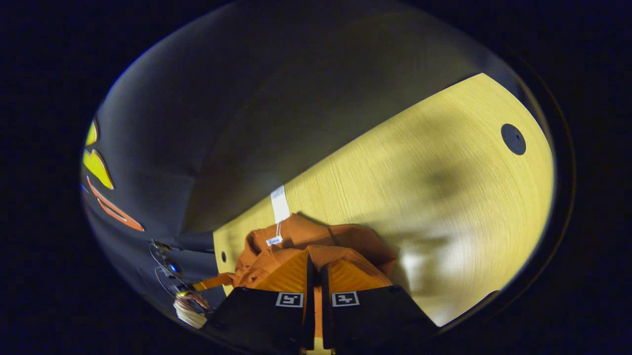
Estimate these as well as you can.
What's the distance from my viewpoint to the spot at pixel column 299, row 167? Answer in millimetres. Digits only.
273
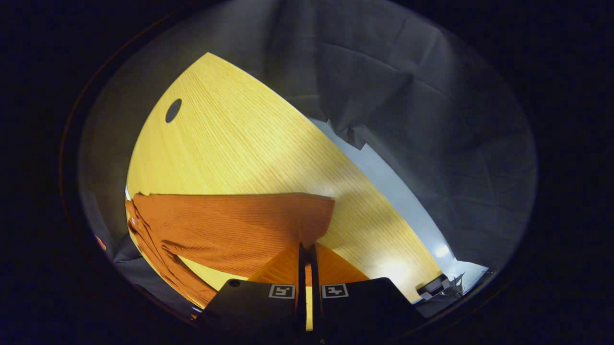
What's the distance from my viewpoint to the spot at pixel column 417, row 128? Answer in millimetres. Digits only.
357
